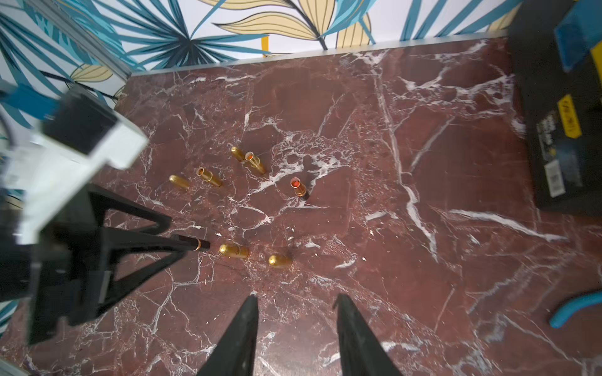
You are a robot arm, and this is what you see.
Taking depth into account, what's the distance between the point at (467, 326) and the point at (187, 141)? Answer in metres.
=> Just about 0.602 m.
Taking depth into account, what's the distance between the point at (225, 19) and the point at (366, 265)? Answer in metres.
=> Just about 0.576 m.
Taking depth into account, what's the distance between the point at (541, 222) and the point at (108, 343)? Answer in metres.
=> Just about 0.727 m.
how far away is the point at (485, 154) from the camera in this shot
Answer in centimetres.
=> It's roughly 33.4 cm from the lens.
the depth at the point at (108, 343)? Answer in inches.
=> 15.4 in, roughly.
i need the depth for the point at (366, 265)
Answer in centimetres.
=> Roughly 32.6 cm.
